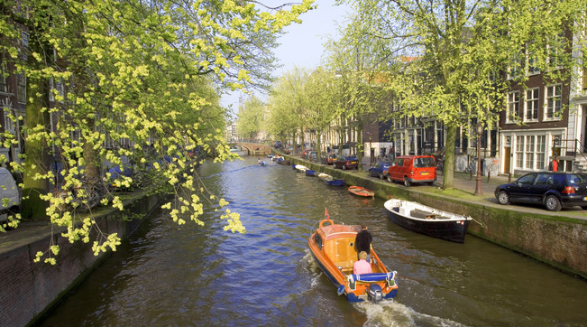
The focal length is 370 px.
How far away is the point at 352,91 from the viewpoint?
78.4 feet

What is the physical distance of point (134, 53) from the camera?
8349 mm

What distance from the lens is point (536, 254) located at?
13406 millimetres

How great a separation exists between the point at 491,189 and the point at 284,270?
1431cm

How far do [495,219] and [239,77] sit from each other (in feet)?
45.1

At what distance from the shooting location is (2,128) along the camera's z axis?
88.2 feet

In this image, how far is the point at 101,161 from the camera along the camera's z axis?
1178 centimetres

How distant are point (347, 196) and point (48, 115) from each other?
843 inches

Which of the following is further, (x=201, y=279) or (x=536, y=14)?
(x=536, y=14)

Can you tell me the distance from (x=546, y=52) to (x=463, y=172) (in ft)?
49.8

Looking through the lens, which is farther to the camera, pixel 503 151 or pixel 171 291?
pixel 503 151

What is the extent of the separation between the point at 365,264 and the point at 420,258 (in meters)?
4.89

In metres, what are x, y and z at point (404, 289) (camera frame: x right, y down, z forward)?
(3.55, 4.03, 11.68)

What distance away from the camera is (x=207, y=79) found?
23.6 metres

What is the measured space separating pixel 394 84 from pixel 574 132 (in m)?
13.3

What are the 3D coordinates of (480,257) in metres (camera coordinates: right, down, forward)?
(7.29, 3.68, 14.25)

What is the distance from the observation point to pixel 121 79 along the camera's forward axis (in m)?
6.92

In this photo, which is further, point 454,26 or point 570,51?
point 570,51

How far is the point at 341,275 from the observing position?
439 inches

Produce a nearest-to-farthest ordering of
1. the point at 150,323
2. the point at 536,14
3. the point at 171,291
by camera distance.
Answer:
the point at 150,323 < the point at 171,291 < the point at 536,14

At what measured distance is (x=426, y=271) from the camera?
13.2 m

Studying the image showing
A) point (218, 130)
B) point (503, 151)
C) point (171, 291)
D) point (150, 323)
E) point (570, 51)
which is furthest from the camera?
point (503, 151)

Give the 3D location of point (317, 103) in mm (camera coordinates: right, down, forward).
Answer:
(2793, -6821, 42210)
